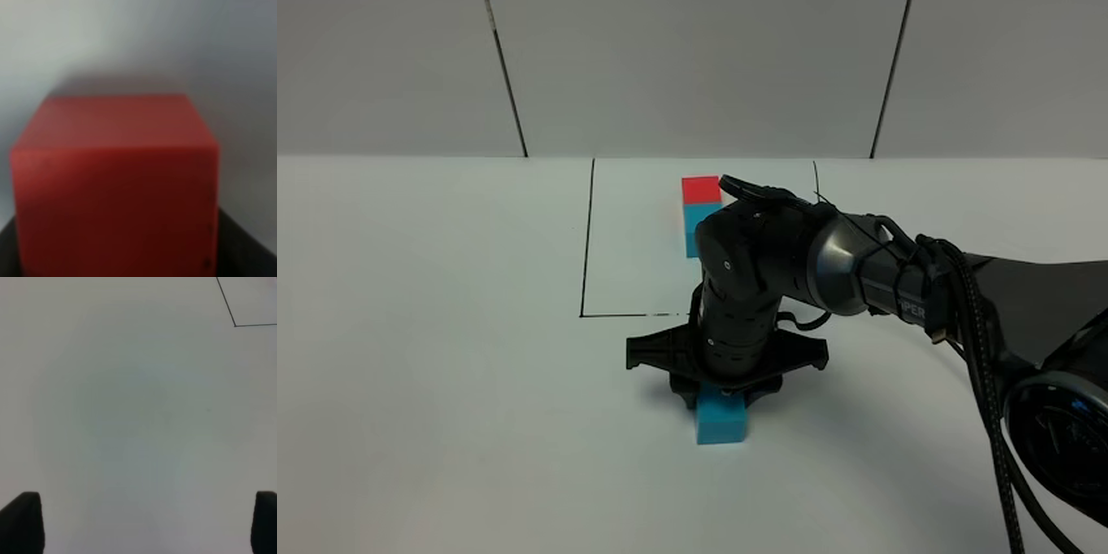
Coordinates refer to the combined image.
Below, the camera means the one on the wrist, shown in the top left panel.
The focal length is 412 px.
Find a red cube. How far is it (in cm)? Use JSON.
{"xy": [113, 184], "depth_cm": 9.0}
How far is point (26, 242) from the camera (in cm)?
9.3
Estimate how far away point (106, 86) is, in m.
0.123
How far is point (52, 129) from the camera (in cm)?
9.9
